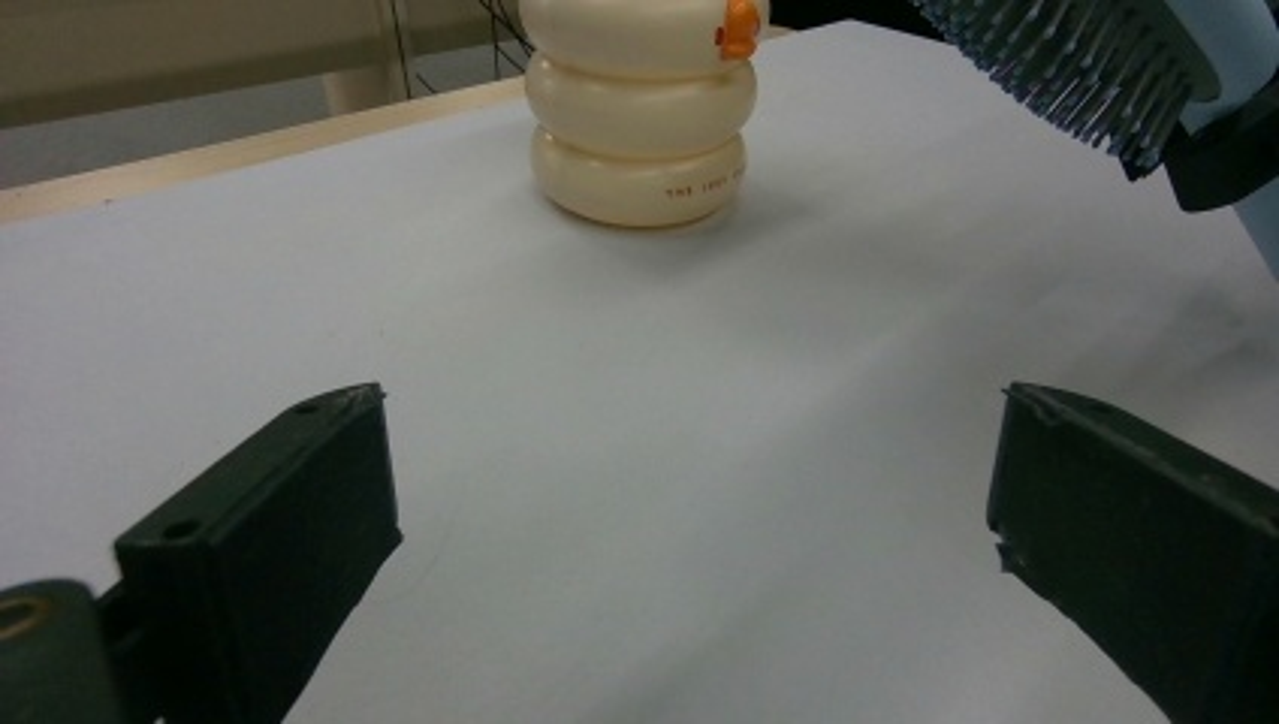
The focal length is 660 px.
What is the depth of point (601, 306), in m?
0.259
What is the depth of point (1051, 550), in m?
0.077
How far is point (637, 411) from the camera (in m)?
0.215
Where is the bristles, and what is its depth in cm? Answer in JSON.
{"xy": [1078, 58], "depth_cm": 16.4}
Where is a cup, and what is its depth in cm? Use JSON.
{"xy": [641, 128], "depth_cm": 26.3}
